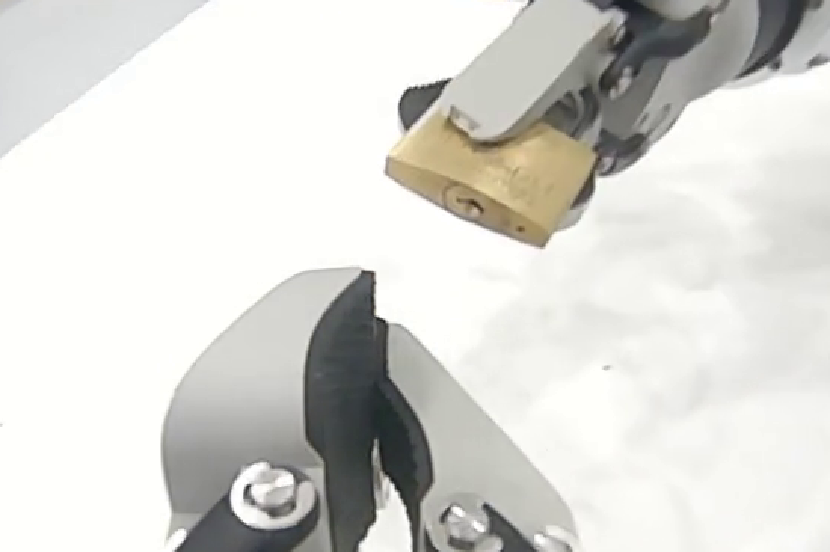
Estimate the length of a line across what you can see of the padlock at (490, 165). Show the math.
Physical span ≈ 4.6 cm
Edge pixels: (409, 131), (578, 202)
Span in pixels = √((578 − 409)² + (202 − 131)²) = 183 px
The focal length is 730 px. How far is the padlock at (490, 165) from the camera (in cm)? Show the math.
Depth = focal length × physical span / span in pixels = 730 × 4.6 / 183 = 18.3 cm
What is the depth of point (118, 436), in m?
0.335
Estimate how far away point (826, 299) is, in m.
0.393
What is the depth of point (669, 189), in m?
0.465
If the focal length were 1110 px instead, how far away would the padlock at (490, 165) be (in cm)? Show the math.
Depth = focal length × physical span / span in pixels = 1110 × 4.6 / 183 = 27.9 cm
